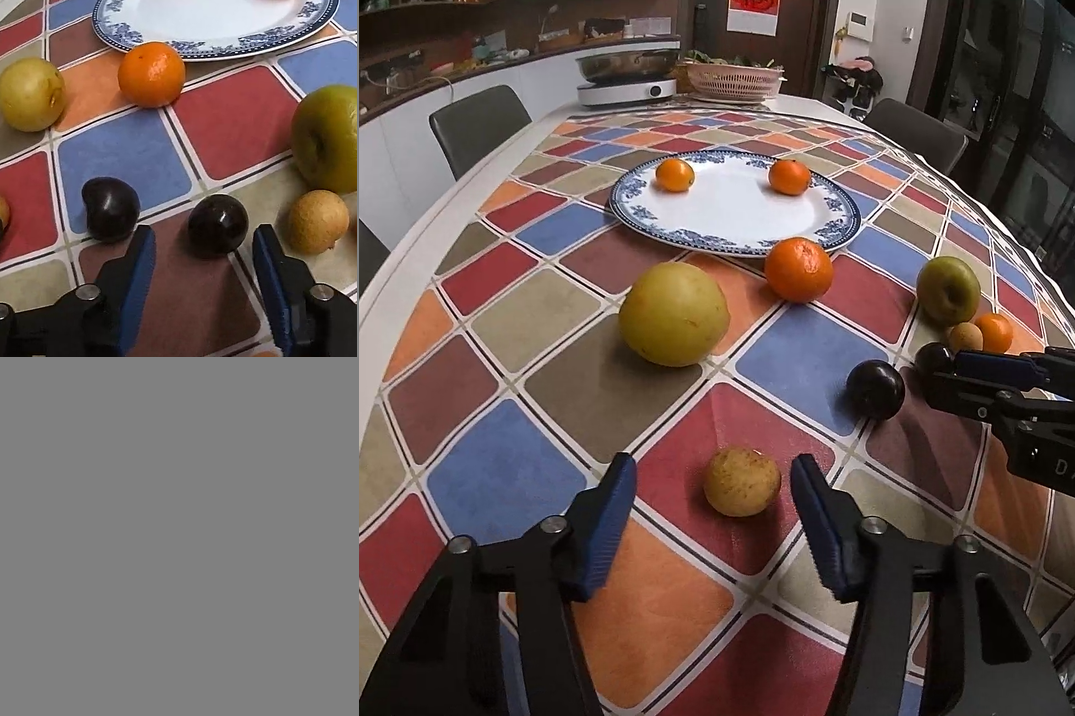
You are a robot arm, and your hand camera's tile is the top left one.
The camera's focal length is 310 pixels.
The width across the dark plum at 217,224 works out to 2.7 centimetres.
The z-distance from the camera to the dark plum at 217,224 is 12.2 centimetres.
